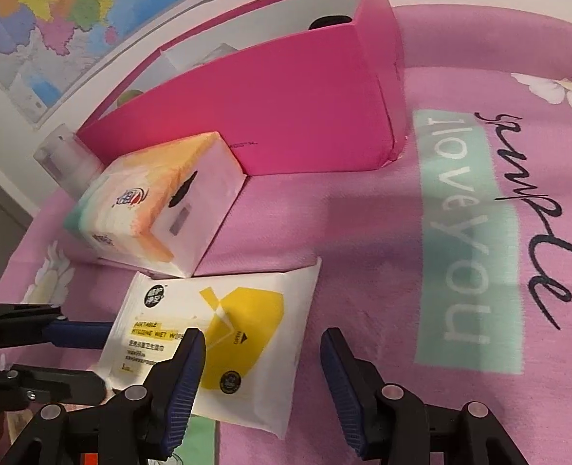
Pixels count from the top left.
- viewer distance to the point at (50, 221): 384mm
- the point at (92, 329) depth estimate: 154mm
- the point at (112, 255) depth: 198mm
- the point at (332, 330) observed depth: 111mm
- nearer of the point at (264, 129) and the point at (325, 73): The point at (325, 73)
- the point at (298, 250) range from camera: 157mm
